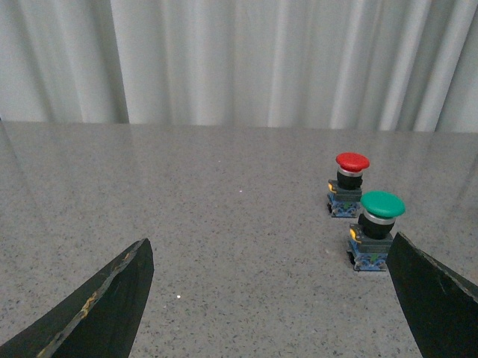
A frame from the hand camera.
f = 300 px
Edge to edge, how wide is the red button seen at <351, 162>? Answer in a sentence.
To grasp the red button seen at <351, 162>, the gripper must open about 3.6 centimeters.
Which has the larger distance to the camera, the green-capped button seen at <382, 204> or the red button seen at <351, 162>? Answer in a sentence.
Between the green-capped button seen at <382, 204> and the red button seen at <351, 162>, the one lying at greater depth is the red button.
